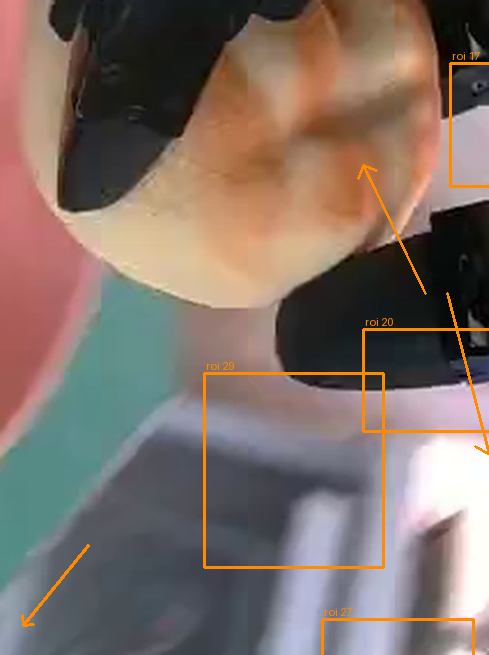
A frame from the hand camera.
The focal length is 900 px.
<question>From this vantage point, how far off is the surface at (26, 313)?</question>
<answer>31 cm</answer>
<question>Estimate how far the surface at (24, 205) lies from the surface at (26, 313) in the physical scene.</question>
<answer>4 cm</answer>
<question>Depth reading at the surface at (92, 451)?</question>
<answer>50 cm</answer>
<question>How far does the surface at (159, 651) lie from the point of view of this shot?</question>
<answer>123 cm</answer>
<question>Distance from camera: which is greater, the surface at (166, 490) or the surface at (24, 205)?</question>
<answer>The surface at (166, 490)</answer>
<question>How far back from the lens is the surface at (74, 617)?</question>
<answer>131 cm</answer>
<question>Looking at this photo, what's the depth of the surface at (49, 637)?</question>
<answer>132 cm</answer>
